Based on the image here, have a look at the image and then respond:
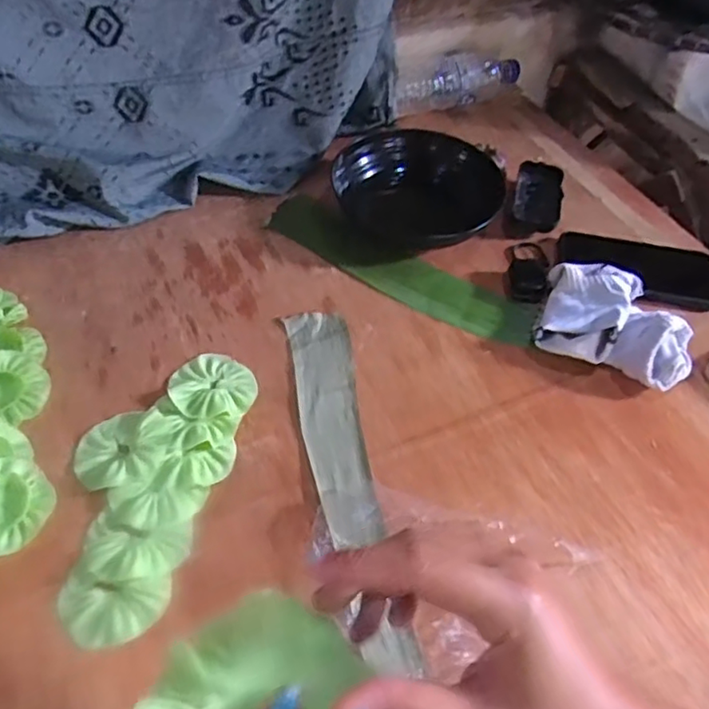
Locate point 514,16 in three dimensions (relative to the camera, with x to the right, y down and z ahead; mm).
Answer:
(214, -452, 846)

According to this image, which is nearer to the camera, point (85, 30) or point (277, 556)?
point (277, 556)

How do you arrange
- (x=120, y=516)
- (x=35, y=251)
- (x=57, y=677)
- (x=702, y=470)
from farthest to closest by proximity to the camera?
1. (x=35, y=251)
2. (x=702, y=470)
3. (x=120, y=516)
4. (x=57, y=677)

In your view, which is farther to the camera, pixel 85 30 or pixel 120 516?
pixel 85 30

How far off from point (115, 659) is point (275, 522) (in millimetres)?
135

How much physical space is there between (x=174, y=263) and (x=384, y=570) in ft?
1.540

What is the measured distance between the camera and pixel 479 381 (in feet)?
1.915

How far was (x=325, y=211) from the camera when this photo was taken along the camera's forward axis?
684 millimetres

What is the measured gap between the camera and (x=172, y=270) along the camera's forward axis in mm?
633

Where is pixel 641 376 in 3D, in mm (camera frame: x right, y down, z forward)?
(259, 20, 571)

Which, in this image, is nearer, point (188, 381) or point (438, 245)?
point (188, 381)

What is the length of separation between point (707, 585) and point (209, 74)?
2.171 feet

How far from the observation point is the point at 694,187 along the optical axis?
77.8cm

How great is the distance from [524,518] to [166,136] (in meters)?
0.531

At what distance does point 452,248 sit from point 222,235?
247 millimetres

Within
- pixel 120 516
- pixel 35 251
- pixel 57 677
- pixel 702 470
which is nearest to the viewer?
pixel 57 677

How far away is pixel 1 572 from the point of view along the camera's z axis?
1.426 feet

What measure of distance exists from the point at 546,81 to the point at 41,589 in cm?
91.0

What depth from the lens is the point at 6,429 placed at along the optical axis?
1.613 feet

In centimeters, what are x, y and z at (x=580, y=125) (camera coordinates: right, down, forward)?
(36.2, -36.6, 101.2)

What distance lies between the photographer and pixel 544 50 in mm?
895

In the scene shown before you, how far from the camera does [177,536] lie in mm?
458

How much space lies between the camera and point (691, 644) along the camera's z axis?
442mm
